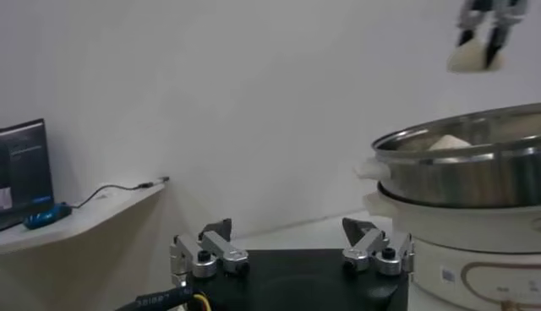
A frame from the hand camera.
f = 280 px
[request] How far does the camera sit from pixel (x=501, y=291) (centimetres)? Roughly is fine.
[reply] ~31 centimeters
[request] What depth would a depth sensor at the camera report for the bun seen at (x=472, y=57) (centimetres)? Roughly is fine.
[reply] ~47 centimeters
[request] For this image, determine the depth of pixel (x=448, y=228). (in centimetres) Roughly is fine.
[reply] ~34 centimeters
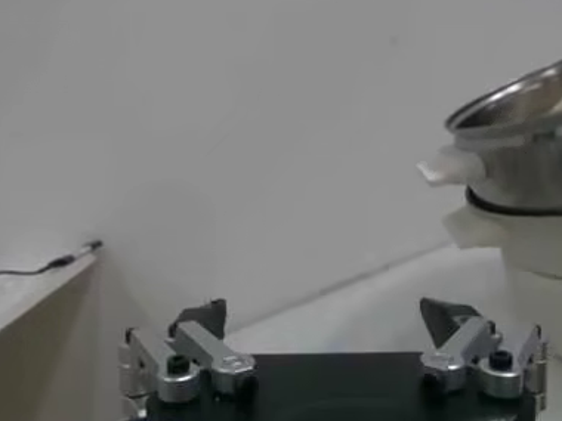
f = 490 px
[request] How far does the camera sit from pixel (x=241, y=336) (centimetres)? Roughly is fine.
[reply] ~76 centimeters
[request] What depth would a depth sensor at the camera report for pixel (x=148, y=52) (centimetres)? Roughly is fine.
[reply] ~71 centimeters
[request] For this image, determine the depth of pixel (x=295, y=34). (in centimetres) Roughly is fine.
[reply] ~70 centimeters
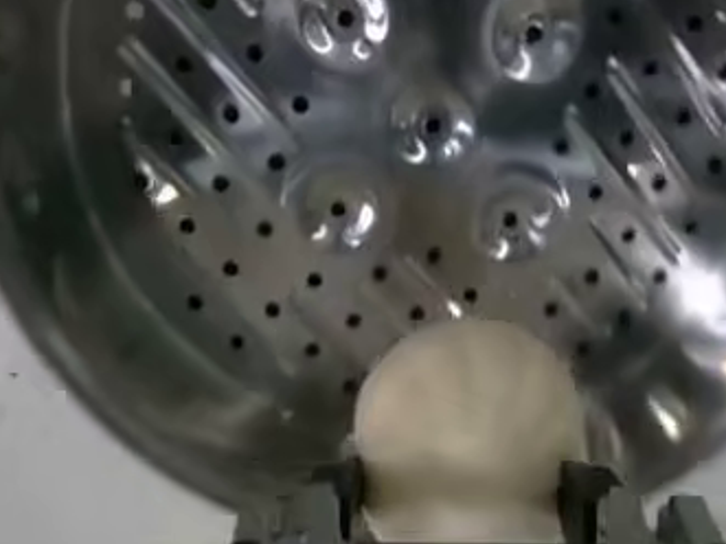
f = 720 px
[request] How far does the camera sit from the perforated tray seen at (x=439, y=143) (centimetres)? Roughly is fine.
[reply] ~29 centimeters
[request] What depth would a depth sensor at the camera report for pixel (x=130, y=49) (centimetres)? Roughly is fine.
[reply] ~28 centimeters
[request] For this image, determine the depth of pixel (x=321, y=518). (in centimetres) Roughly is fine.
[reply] ~17 centimeters
